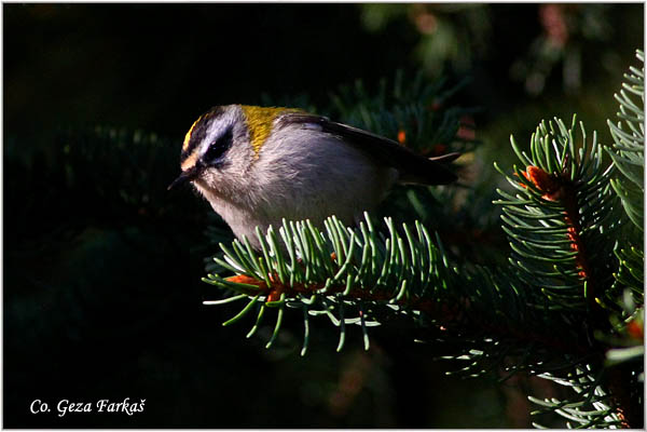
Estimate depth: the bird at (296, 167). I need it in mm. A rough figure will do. 269
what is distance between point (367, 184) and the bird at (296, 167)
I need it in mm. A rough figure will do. 22
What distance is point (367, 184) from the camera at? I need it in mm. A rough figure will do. 278
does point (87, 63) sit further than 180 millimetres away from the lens Yes
